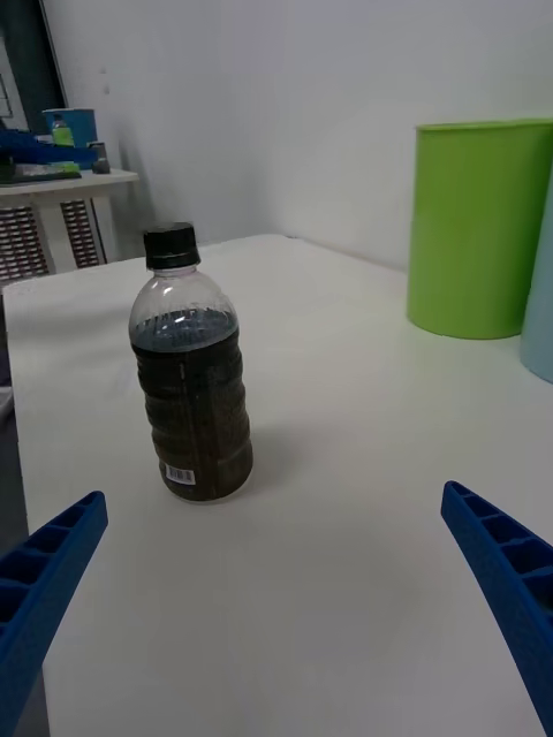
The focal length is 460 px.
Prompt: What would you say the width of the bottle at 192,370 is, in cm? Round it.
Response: 6

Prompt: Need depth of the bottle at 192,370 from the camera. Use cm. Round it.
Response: 27

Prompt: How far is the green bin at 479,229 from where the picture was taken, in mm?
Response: 450

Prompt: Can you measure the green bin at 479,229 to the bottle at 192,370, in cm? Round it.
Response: 34

